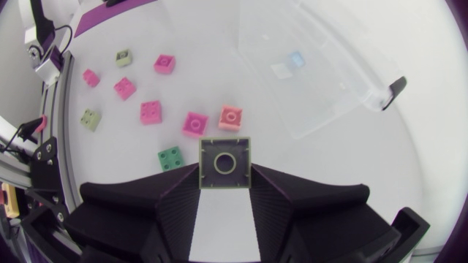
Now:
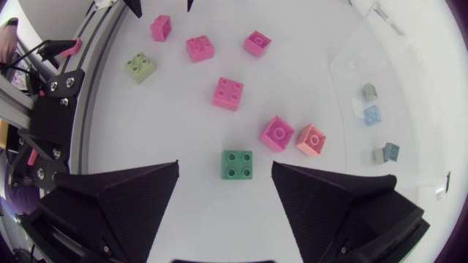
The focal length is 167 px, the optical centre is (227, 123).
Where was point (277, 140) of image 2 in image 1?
[195, 130]
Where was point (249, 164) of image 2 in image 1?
[178, 156]
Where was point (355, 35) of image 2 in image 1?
[239, 12]
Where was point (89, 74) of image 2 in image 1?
[60, 137]
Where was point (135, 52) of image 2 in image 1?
[84, 110]
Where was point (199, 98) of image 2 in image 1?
[134, 124]
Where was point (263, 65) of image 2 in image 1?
[175, 77]
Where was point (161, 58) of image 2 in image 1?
[103, 106]
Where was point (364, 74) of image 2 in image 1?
[282, 37]
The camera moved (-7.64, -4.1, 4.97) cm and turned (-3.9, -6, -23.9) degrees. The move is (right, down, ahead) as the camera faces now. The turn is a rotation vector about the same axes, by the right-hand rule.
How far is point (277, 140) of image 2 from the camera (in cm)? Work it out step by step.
Same point in image 1: (195, 130)
Lens distortion: small
With the camera's turn undone = (195, 130) rotated by (3.9, 6, 23.9) degrees = (215, 109)
Disparity in x = 215 - 277 = -62 px
Pixels from centre = 215 - 227 = -12 px
Depth = (focal length * move right - pixels from centre * move ahead) / disparity = (167 * (-7.64) - (-12) * 4.97) / (-62) = (-1275.88 - (-59.64)) / (-62) = -1216.24 / (-62) = 19.6 cm
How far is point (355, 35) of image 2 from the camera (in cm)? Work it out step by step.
Same point in image 1: (239, 12)
Lens distortion: too large to triangulate
Depth ~ 17.5 cm
